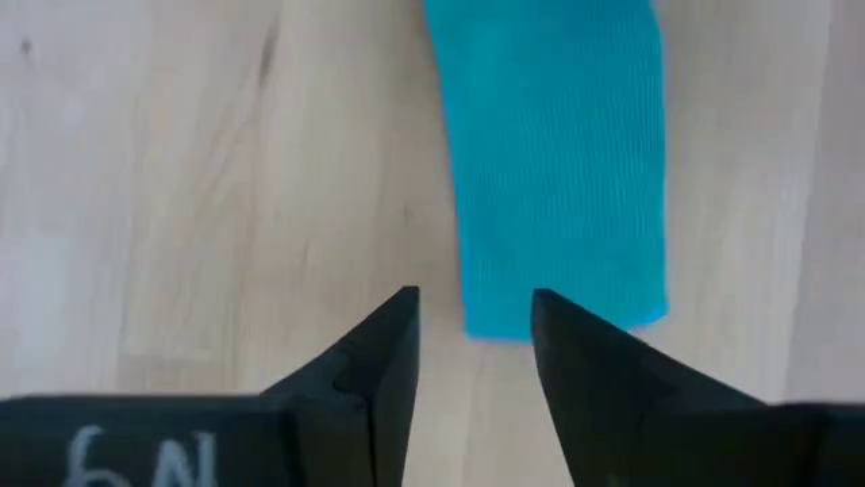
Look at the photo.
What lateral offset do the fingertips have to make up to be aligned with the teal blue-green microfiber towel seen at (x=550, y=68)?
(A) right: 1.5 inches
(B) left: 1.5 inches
A
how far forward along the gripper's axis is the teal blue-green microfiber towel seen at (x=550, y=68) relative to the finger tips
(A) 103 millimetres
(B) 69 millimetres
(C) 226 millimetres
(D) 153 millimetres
A
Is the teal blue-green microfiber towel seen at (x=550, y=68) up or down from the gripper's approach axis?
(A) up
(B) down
A
